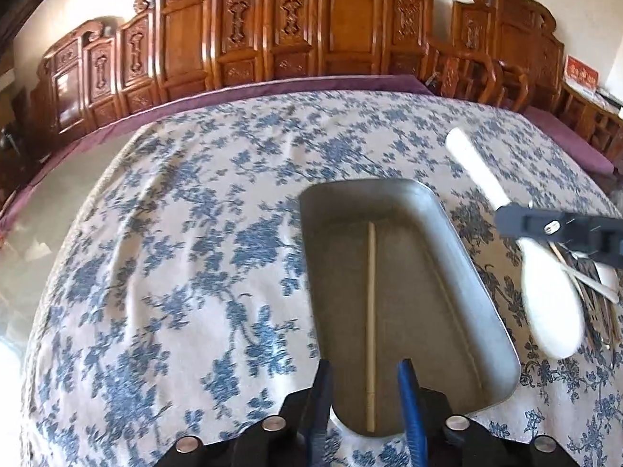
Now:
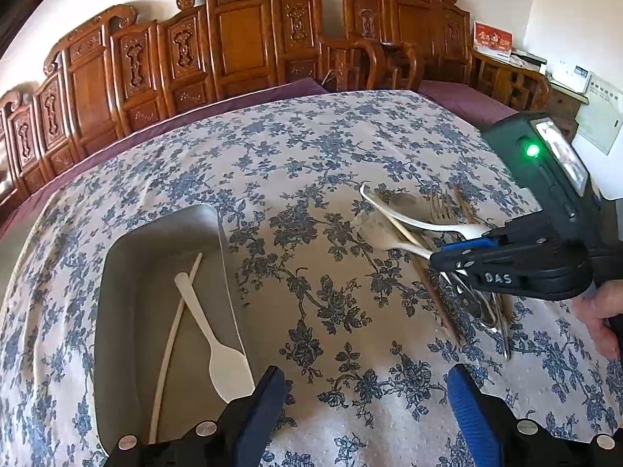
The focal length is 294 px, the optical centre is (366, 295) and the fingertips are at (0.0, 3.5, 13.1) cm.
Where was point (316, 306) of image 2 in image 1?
[506, 300]
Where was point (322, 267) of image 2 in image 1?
[503, 267]
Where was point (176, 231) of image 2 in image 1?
[369, 196]
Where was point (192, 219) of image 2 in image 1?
[396, 190]
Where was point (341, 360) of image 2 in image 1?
[528, 349]
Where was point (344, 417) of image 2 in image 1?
[532, 395]
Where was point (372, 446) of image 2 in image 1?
[548, 419]
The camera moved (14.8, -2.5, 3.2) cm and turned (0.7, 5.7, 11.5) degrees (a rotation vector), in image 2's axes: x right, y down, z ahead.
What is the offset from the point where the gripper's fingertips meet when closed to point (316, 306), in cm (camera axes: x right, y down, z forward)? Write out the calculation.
Same point in image 1: (506, 300)
Lens distortion: too large to triangulate
Estimated depth ~ 24.1 cm
Right of the camera = (x - centre x) * depth / focal length = (316 - 366) * 24.1 / 294 = -4.1 cm
Down from the camera = (y - centre y) * depth / focal length = (306 - 295) * 24.1 / 294 = 0.9 cm
Offset = (right, down, depth) - fingertips = (-4.1, 0.9, 24.1) - (0.0, 3.5, 13.1) = (-4.1, -2.6, 11.0) cm
Between the fingers? no
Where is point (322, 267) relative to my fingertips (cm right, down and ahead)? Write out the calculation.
Same point in image 1: (503, 267)
Lens distortion: too large to triangulate
Estimated depth ~ 26.6 cm
Right of the camera = (x - centre x) * depth / focal length = (322 - 366) * 26.6 / 294 = -4.0 cm
Down from the camera = (y - centre y) * depth / focal length = (267 - 295) * 26.6 / 294 = -2.5 cm
Offset = (right, down, depth) - fingertips = (-4.0, -2.5, 26.6) - (0.0, 3.5, 13.1) = (-4.0, -6.0, 13.5) cm
Between the fingers? no
